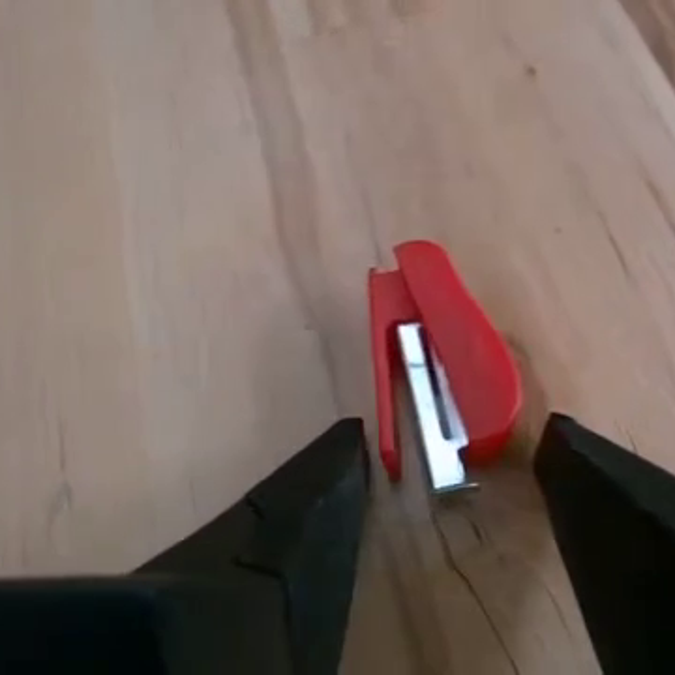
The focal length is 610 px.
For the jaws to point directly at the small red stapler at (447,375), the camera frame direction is up.
